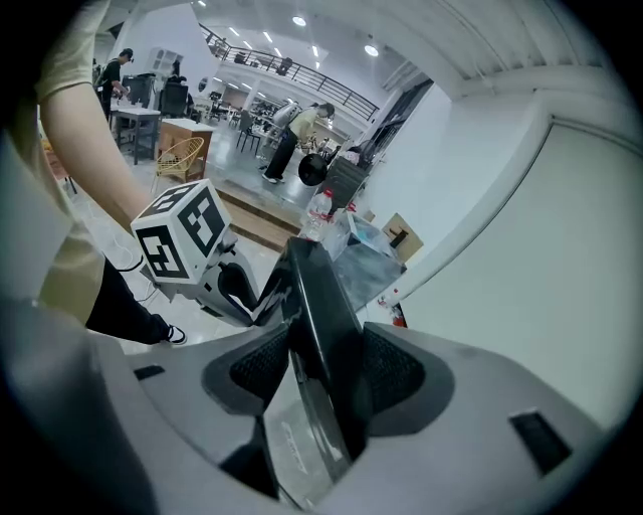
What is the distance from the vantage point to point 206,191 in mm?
123

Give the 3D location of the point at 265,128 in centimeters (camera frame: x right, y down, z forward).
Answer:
(-188.3, -403.2, 397.5)

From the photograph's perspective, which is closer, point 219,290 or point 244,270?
point 219,290

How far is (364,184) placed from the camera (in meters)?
2.845

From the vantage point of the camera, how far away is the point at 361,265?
103.3 cm

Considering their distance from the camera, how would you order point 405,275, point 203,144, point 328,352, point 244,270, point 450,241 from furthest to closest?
point 203,144 > point 405,275 > point 450,241 > point 244,270 > point 328,352

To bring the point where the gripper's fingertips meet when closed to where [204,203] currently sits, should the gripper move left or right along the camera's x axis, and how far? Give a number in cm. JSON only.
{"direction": "left", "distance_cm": 10.9}

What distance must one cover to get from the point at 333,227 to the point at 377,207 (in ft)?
3.171

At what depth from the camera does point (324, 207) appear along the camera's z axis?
1.762 metres

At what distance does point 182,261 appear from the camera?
102mm

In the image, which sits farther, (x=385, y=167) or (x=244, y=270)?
(x=385, y=167)

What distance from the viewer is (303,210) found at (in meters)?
2.259

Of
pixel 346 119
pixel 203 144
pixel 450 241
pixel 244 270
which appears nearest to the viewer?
pixel 244 270

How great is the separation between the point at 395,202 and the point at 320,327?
1.850 meters

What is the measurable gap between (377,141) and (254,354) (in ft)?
19.571

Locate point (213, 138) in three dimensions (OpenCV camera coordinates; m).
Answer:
(-2.785, -2.878, 2.806)

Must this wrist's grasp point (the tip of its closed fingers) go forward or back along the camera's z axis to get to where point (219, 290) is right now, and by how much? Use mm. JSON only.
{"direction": "forward", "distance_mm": 60}

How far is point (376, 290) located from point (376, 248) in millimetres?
420

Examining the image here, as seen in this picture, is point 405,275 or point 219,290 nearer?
point 219,290

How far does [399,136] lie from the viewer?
2248 mm

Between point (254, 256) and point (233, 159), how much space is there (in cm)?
230.6

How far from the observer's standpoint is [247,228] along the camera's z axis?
1.553m

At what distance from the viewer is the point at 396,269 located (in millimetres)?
1049

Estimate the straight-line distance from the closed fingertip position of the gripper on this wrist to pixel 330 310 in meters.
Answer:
0.015

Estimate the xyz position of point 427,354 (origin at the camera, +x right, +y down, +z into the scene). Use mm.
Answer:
(52, 51, 59)

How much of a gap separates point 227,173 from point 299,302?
2702mm

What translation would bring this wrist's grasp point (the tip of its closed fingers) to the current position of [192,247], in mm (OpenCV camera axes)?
(-108, -57, 2)
